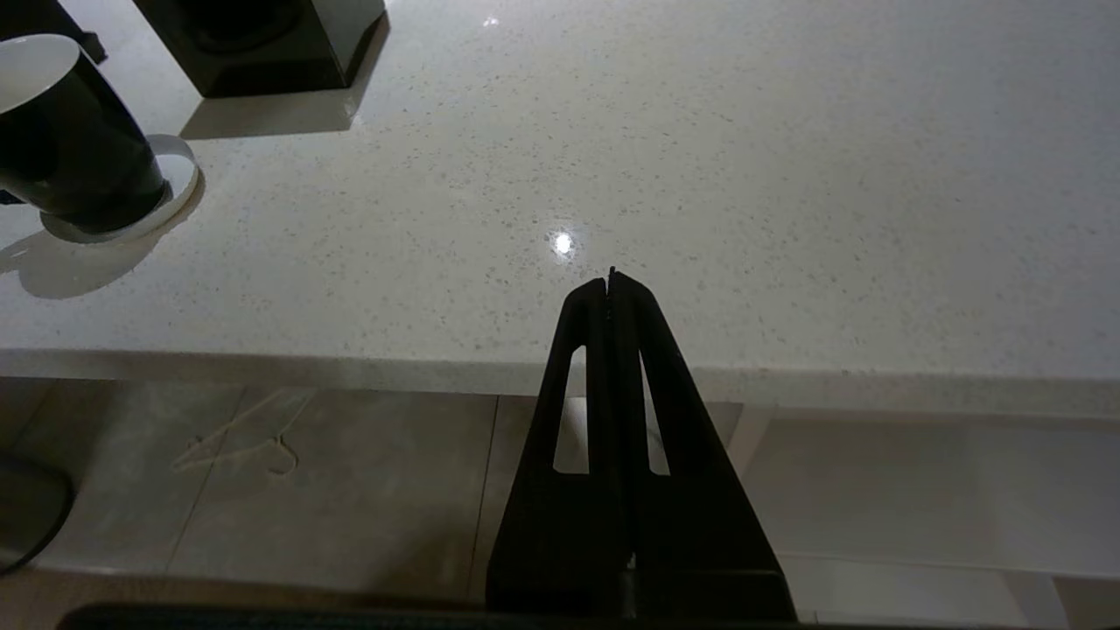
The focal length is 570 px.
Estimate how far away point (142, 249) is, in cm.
36.7
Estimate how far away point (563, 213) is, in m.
0.35
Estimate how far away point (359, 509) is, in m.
1.11
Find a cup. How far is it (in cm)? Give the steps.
Location: (61, 141)
Endpoints: (84, 54), (84, 231)
Size in the image = 231 - 54 = 177 px
True size ≈ 10.7 cm
Depth = focal length × true size / size in the image = 570 × 10.7 / 177 = 34.5 cm
